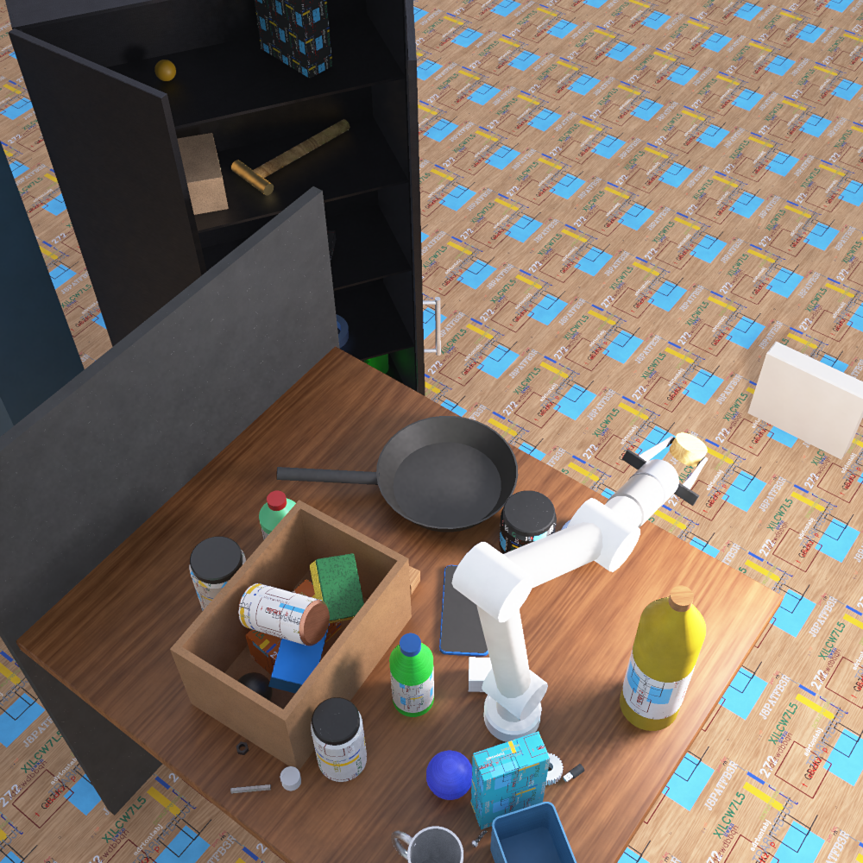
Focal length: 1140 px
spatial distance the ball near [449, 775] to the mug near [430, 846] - 0.1m
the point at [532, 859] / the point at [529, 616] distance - 0.4m
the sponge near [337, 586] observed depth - 1.7m
